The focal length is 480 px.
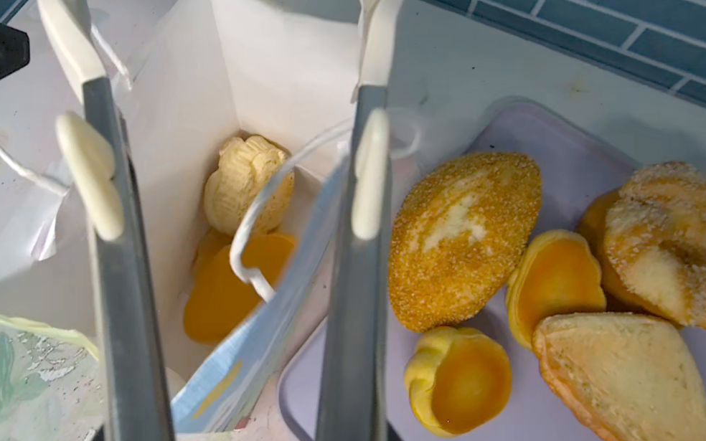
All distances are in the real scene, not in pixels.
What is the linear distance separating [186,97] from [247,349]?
17.3cm

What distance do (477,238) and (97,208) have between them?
38.3cm

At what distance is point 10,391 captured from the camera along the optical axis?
0.42 m

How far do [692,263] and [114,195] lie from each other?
47.6cm

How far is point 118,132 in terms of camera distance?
8.2 centimetres

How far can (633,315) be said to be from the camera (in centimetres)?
44.2

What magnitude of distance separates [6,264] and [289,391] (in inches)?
11.20

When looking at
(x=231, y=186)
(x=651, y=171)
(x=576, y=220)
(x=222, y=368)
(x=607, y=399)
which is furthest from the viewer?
(x=576, y=220)

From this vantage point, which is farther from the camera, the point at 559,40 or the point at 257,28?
the point at 559,40

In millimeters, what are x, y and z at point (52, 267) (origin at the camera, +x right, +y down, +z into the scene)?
(-160, 25, 234)

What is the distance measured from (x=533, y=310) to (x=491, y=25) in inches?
12.08

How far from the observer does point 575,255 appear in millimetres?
448

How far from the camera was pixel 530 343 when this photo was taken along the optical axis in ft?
1.46

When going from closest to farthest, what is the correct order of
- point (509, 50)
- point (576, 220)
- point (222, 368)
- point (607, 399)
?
point (222, 368)
point (607, 399)
point (576, 220)
point (509, 50)

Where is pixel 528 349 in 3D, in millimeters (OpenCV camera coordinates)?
(132, 94, 450)

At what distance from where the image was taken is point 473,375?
0.42m

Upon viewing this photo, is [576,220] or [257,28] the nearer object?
[257,28]

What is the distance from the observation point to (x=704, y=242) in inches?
18.17

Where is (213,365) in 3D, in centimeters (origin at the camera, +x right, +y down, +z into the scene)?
(-5.8, 5.5, 19.7)

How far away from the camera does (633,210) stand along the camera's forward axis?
43.9cm

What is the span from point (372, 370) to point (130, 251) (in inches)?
1.65

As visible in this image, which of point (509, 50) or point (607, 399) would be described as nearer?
point (607, 399)

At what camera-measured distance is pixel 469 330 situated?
43.2cm
